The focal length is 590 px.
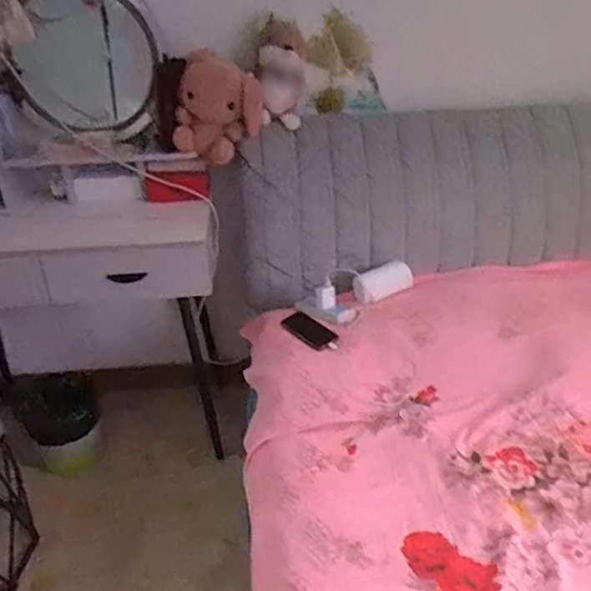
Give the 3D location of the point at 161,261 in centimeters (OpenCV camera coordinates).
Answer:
(-32.3, -8.2, 142.1)

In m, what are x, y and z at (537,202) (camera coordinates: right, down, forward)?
(0.676, -0.260, 1.648)

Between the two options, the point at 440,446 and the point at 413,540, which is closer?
the point at 413,540

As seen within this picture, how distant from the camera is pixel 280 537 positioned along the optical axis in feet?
3.600

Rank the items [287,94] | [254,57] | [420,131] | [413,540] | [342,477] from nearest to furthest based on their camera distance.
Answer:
[413,540] → [342,477] → [254,57] → [287,94] → [420,131]

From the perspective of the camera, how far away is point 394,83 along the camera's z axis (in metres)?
1.626

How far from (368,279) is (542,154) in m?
0.611

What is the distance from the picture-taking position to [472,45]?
5.386ft

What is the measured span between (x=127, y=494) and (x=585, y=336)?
1267 mm

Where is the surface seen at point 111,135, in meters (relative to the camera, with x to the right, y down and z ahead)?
(-0.444, -0.386, 1.422)

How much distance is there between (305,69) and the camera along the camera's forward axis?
1504 millimetres

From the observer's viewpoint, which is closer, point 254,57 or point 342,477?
point 342,477

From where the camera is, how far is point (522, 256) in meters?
1.617

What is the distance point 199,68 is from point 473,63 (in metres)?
0.813

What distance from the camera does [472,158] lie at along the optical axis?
5.440 feet

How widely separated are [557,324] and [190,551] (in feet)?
3.598

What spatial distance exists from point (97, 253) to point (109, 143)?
265mm

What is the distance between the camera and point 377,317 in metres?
1.507

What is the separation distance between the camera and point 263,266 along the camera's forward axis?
172.2 cm

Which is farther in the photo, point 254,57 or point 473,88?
point 473,88

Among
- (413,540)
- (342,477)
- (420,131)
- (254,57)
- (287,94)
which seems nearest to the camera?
(413,540)

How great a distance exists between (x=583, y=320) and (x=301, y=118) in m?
0.884

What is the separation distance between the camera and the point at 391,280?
1591 mm
